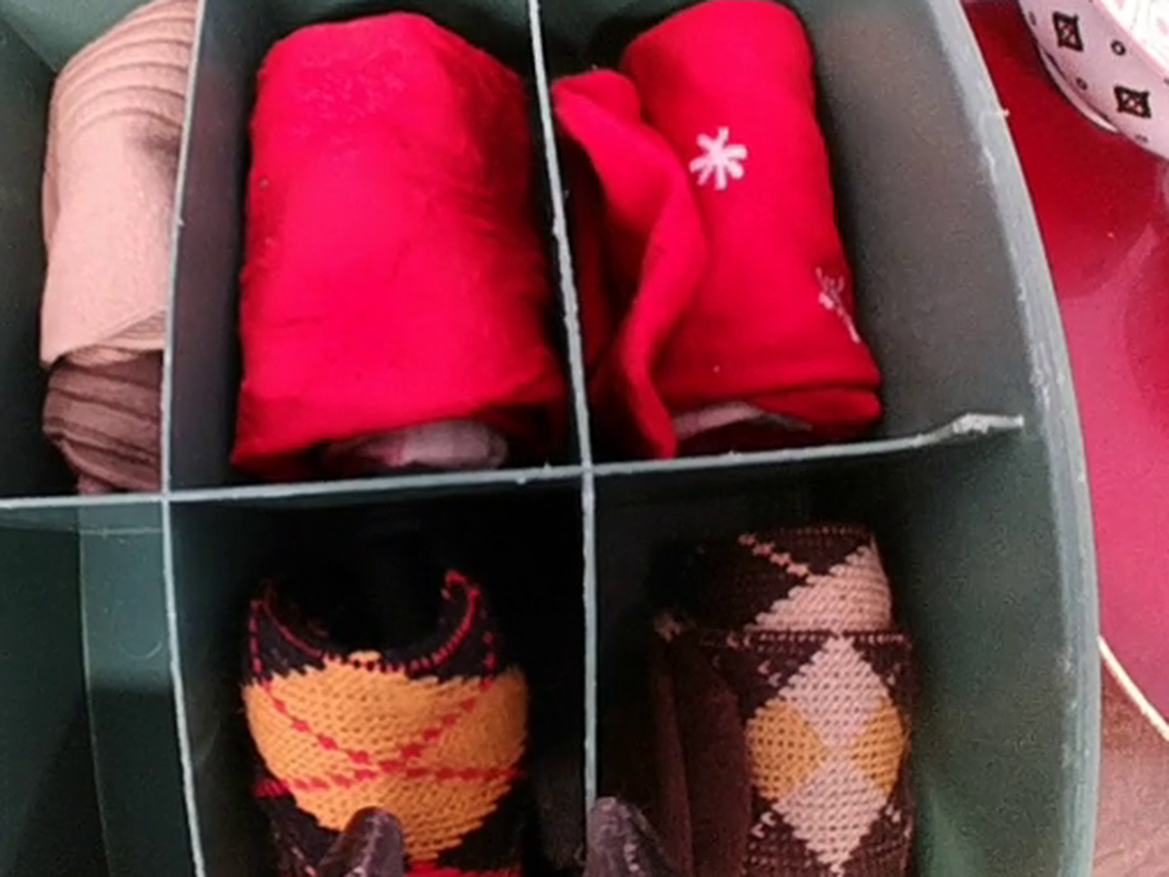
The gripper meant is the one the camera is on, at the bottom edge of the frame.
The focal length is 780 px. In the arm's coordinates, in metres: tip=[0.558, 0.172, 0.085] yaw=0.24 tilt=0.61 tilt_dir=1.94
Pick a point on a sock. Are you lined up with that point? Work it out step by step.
Sock: at (412, 733)
Going straight down, the gripper lands at: (500, 818)
Offset right in the image ≈ -0.011 m
Offset up in the image ≈ 0.015 m
Image right, in the arm's axes = (cos(yaw), sin(yaw)) = (cos(0.24), sin(0.24)) = (0.971, 0.238)
Image up, in the arm's axes = (-sin(yaw), cos(yaw)) = (-0.238, 0.971)
Move = offset right × image right + offset up × image up = -0.011 × (0.971, 0.238) + 0.015 × (-0.238, 0.971) = (-0.014, 0.012) m
Target = tip + move = (0.558, 0.172) + (-0.014, 0.012) = (0.544, 0.184) m
Length of the move = √((-0.014)² + 0.012²) = 0.018 m
Lined up (within 0.02 m)? 0.018 < 0.02, so yes
